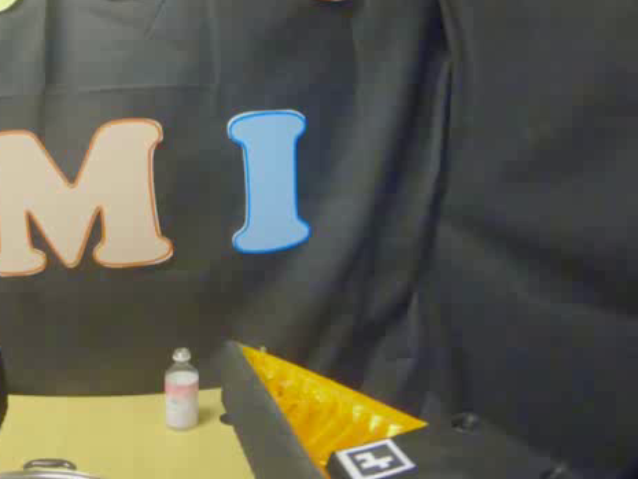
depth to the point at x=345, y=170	100.5 cm
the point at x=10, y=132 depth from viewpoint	66.9 cm
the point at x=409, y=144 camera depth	109.0 cm
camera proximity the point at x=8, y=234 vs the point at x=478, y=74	the point at x=8, y=234
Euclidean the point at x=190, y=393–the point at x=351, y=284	46.9 cm
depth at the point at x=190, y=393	75.3 cm
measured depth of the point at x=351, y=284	105.9 cm
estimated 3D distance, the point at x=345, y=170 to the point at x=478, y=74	49.3 cm
